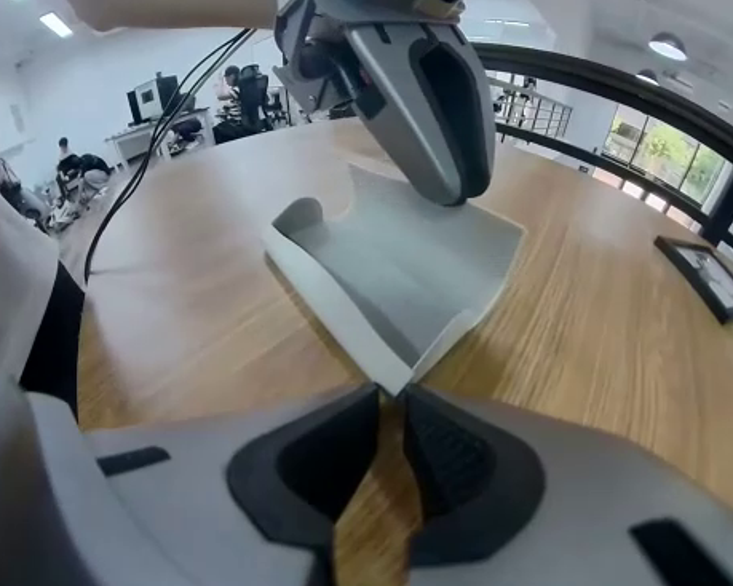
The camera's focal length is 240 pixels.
Prompt: I want to know how far pixel (285, 395) is from the camera. Answer in a sentence.
Response: The estimated depth of pixel (285, 395) from the camera is 13.0 centimeters.

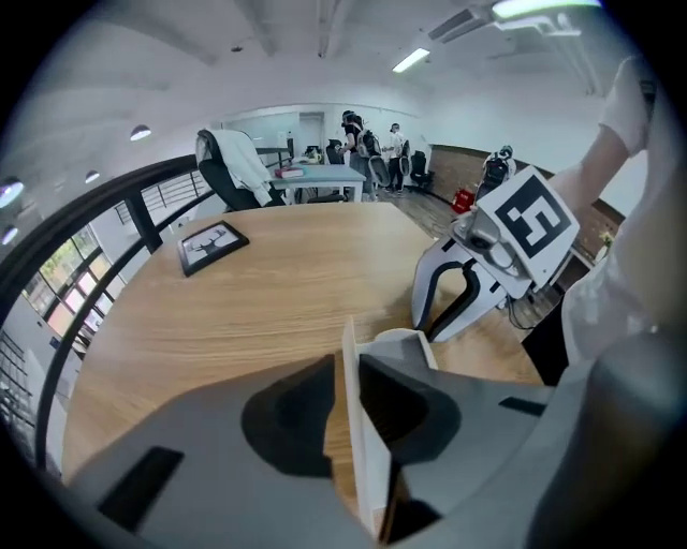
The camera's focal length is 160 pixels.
Prompt: I want to know how far pixel (347, 411) is from the camera. Answer in a sentence.
Response: The estimated depth of pixel (347, 411) from the camera is 12.6 centimeters.

